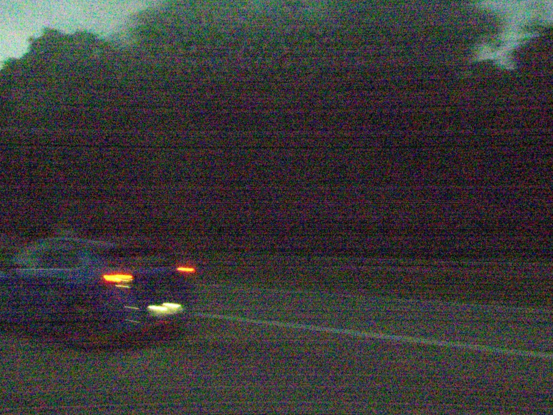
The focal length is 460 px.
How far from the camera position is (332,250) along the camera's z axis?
20.9 m

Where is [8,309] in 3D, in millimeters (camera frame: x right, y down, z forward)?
(-3981, 1453, 6833)

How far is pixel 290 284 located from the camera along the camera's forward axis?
1228 centimetres

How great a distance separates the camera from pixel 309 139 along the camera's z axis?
21.0 meters

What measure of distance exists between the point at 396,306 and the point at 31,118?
29354 mm

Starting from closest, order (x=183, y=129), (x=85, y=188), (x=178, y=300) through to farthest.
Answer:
(x=178, y=300) < (x=183, y=129) < (x=85, y=188)

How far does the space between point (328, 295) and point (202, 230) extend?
12.1m

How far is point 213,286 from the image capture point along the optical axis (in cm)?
568

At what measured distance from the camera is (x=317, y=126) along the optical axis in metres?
21.9

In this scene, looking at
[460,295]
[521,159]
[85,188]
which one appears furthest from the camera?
[521,159]

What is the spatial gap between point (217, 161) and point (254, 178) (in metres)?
2.37

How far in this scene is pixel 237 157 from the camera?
75.8ft

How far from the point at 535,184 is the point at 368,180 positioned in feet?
55.0

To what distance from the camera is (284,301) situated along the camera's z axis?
9915 mm

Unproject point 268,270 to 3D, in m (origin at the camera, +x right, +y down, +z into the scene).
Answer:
(-0.21, 1.76, 13.22)

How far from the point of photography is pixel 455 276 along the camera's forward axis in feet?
35.4

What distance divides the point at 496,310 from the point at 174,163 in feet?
61.0

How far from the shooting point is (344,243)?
20.7m

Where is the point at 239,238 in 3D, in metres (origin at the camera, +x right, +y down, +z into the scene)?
(-1.90, 1.53, 23.92)

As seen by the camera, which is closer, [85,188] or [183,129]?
[183,129]

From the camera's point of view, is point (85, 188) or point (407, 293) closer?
point (407, 293)

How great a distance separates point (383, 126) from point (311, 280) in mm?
13316

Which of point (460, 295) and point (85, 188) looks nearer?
point (460, 295)
